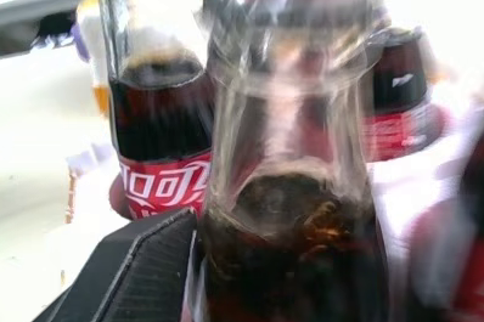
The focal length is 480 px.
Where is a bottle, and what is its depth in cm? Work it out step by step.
Position in the image: (290, 294)
Edge pixels: (198, 223), (376, 223)
Apparent size = 376 - 198 = 178 px
Actual size: about 3.8 cm
Distance = focal length * actual size / apparent size = 480 * 3.8 / 178 = 10.2 cm
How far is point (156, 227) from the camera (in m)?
0.086
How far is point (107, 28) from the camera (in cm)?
16.5
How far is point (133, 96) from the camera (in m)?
0.169
